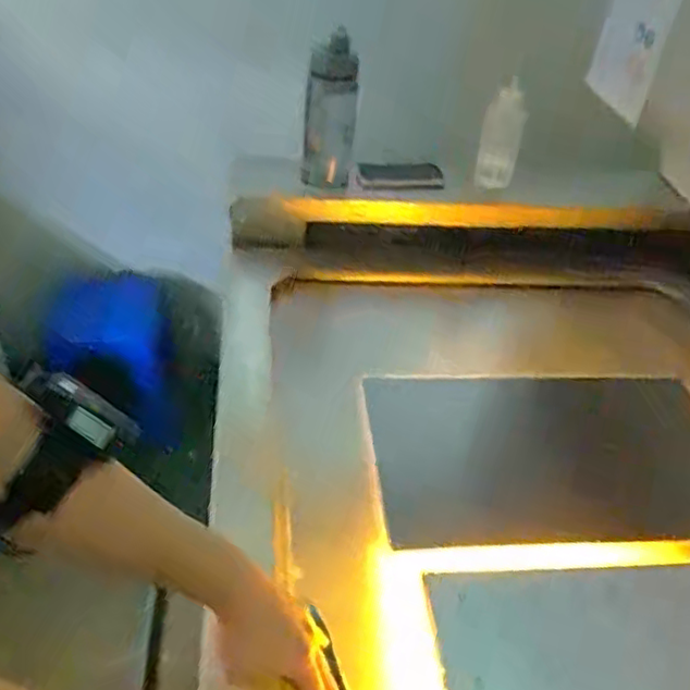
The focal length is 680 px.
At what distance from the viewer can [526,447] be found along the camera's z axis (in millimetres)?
1422

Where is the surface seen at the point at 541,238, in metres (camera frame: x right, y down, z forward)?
(0.342, -0.185, 1.192)

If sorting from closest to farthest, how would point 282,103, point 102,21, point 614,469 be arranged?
point 282,103 < point 614,469 < point 102,21

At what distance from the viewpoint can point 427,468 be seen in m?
1.570

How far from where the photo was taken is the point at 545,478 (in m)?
1.402

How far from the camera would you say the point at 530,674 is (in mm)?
700

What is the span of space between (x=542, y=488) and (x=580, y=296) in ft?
1.485

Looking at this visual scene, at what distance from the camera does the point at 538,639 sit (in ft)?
2.333

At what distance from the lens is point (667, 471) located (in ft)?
4.122

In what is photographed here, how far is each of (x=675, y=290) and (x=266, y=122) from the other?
74.1 cm

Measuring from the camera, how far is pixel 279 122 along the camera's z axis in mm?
1197

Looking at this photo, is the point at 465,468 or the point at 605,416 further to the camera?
the point at 465,468

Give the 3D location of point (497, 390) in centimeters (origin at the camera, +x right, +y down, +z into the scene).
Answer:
(32.0, 9.5, 143.4)

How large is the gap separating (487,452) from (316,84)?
2.724 ft

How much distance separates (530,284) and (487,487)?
0.513 metres

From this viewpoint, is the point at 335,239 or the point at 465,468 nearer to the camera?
the point at 335,239

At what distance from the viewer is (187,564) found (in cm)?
53.0

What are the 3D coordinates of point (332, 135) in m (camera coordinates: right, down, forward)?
(-0.021, -0.356, 1.165)

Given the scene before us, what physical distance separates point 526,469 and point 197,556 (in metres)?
1.031

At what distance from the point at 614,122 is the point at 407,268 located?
16.78 inches

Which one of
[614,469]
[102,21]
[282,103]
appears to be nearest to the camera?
[282,103]

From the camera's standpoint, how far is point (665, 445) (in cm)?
123.1
